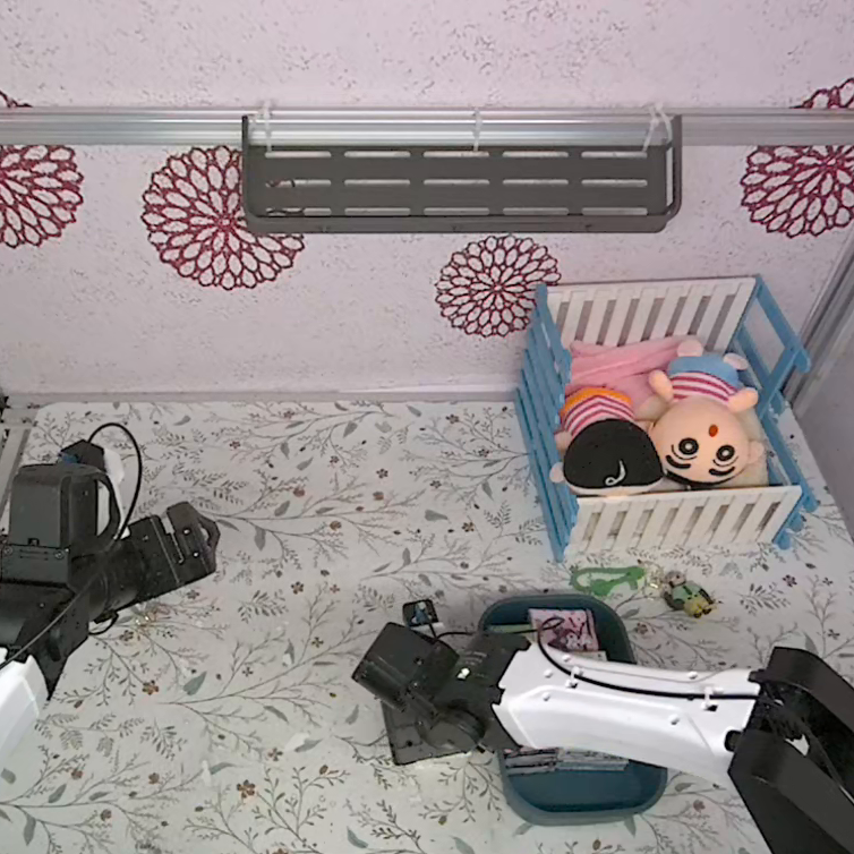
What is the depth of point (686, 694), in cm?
52.1
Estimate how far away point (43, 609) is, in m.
0.546
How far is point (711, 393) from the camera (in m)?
1.042
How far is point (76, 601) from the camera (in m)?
0.576
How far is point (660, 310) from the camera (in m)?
1.111
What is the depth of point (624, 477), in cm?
96.2
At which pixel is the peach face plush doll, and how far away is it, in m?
(699, 408), 1.042 m
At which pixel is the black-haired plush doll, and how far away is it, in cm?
(616, 451), 100.4 cm
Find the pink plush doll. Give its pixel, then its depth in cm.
(613, 377), 113.9 cm
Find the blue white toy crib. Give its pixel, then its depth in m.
(741, 315), 1.123 m
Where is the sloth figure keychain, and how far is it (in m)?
(691, 598), 1.009 m
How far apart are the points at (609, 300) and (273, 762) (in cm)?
70.3
